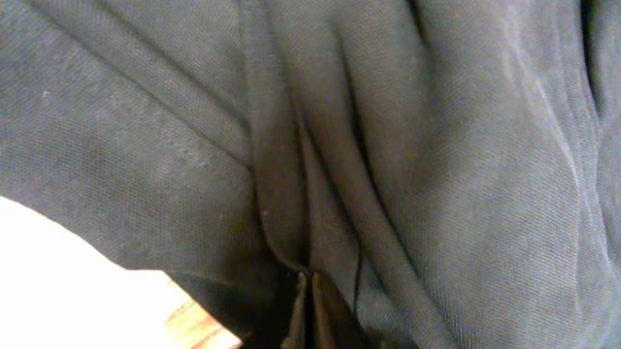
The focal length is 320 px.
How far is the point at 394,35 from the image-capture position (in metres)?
0.090

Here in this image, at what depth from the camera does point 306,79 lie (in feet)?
0.309

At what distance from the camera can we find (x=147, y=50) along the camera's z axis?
0.089m

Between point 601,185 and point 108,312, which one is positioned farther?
point 601,185

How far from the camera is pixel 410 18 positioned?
9.1 cm

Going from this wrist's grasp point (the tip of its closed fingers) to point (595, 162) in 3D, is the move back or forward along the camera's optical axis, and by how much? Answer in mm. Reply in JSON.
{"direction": "forward", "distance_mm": 19}

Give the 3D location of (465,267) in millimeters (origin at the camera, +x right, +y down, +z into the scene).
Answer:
(46, 27, 91)

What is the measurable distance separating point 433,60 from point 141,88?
0.084 metres

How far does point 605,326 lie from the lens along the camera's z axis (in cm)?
11.6

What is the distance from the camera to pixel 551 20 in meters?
0.107

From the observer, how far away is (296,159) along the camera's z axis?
97 millimetres

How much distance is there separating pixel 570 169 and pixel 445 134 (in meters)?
0.041

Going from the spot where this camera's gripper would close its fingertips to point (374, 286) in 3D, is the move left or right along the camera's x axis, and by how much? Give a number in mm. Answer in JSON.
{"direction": "right", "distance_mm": 21}

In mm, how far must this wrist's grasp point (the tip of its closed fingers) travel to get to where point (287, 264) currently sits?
9

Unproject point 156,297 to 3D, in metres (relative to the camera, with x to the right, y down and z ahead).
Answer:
(-0.046, 0.038, 0.095)

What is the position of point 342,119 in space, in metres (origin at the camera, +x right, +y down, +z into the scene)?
(0.010, -0.016, 0.095)

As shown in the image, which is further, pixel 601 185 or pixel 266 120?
pixel 601 185

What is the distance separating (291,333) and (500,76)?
0.088m

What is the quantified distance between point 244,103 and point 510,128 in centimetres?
7.8

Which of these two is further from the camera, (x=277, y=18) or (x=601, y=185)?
(x=601, y=185)

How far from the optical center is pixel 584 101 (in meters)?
0.112

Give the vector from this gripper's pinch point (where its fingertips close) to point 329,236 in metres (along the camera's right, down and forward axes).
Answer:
(0.007, -0.015, 0.002)

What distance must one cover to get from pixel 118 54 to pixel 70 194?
0.041m

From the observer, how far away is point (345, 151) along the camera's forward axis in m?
0.095
